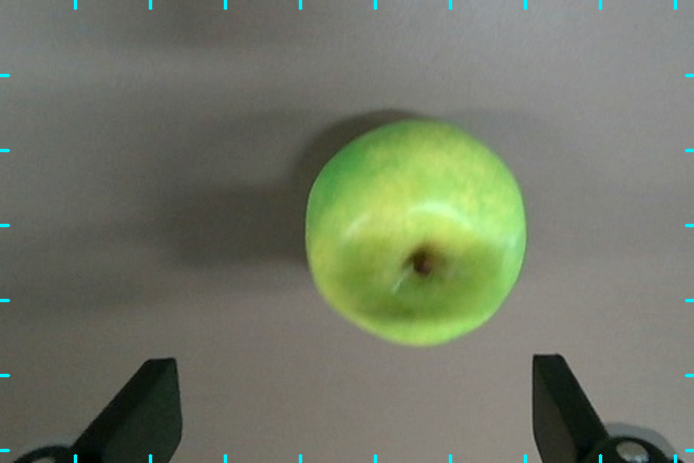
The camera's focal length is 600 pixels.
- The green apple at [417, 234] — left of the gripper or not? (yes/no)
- No.
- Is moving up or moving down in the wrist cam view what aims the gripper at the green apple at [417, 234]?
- Up.
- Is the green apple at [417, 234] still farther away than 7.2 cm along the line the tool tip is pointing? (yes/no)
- No.
